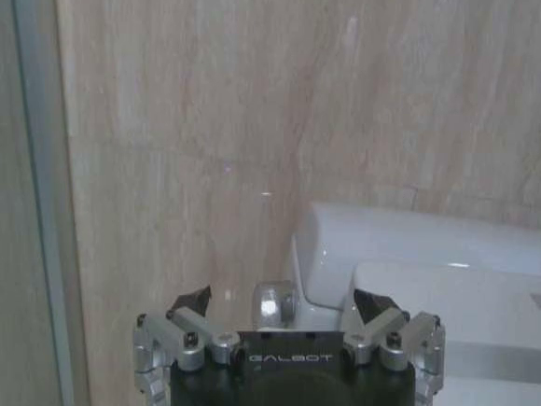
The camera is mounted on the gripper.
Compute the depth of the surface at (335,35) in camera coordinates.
The surface at (335,35) sits about 47.6 centimeters away.
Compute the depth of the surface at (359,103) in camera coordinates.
The surface at (359,103) sits about 50.5 centimeters away.
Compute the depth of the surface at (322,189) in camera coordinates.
The surface at (322,189) sits about 53.8 centimeters away.
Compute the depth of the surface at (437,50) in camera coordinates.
The surface at (437,50) sits about 48.3 centimeters away.
